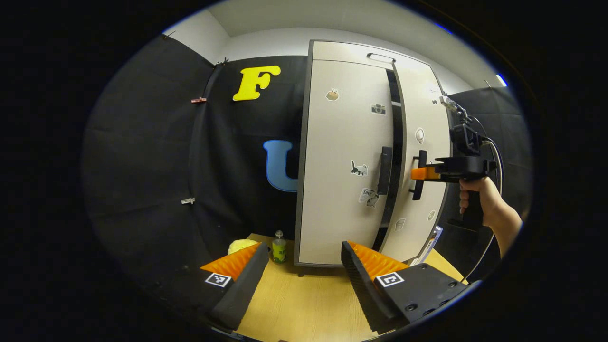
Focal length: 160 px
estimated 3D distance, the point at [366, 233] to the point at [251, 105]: 91.5 cm
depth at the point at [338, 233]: 43.6 cm
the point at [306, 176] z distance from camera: 41.9 cm
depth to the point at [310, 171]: 41.6 cm
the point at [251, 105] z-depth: 76.9 cm
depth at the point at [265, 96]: 76.5 cm
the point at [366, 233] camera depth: 43.0 cm
